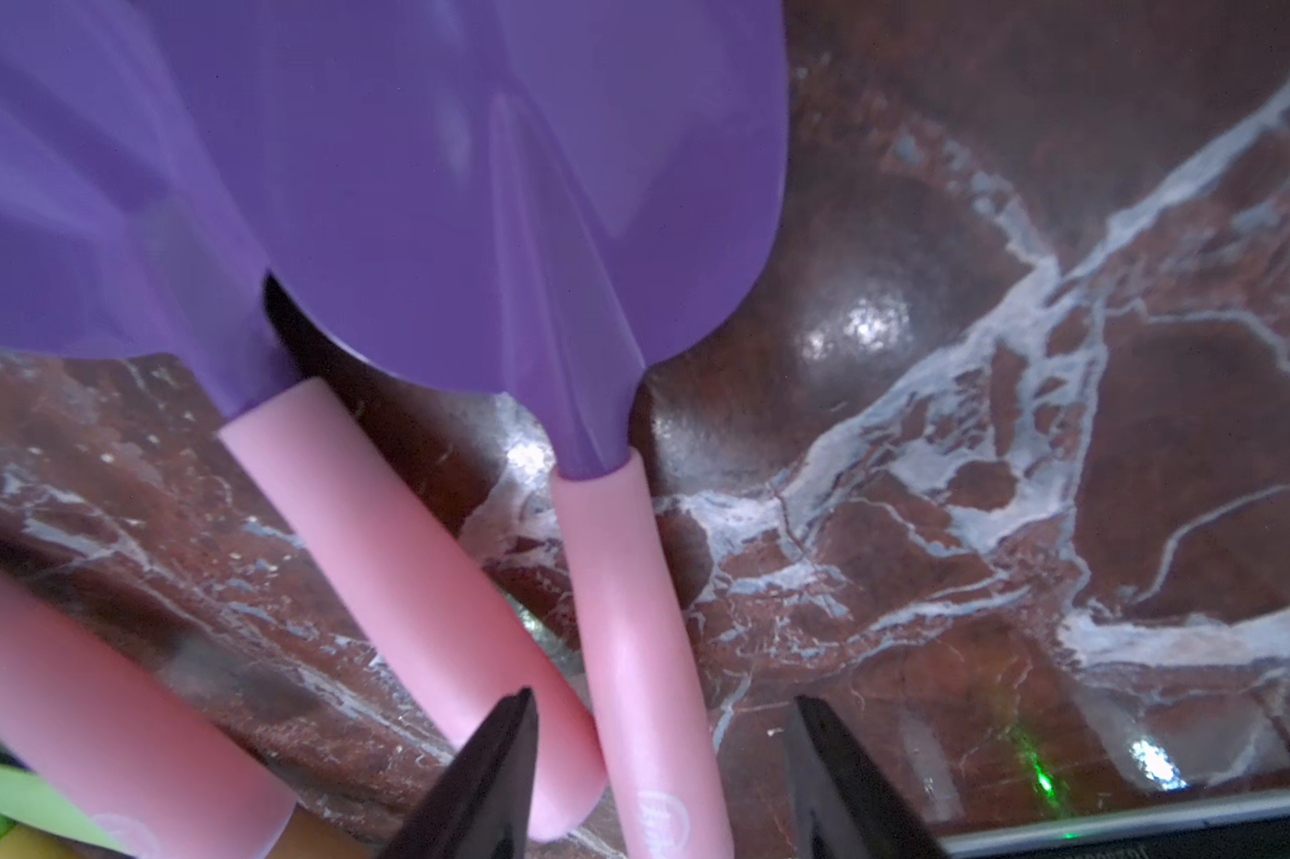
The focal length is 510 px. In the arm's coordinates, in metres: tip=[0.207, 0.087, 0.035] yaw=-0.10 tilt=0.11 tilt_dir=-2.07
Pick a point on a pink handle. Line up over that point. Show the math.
Pink handle: at (631, 599)
Where the gripper would land: (662, 687)
Error right in the picture ~ -0.007 m
Error up in the picture ~ 0.018 m
Picture right, in the arm's axes = (cos(yaw), sin(yaw)) = (cos(-0.10), sin(-0.10)) = (0.995, -0.100)
Picture up, in the arm's axes = (-sin(yaw), cos(yaw)) = (0.100, 0.995)
Move = error right * picture right + error up * picture up = -0.007 * (0.995, -0.100) + 0.018 * (0.100, 0.995) = (-0.005, 0.019) m
Goal = tip + move = (0.207, 0.087) + (-0.005, 0.019) = (0.202, 0.106) m
Distance to move = sqrt((-0.005)**2 + 0.019**2) = 0.01965 m
Lined up before the move (within 0.02 m)? 0.01965 < 0.02, so yes
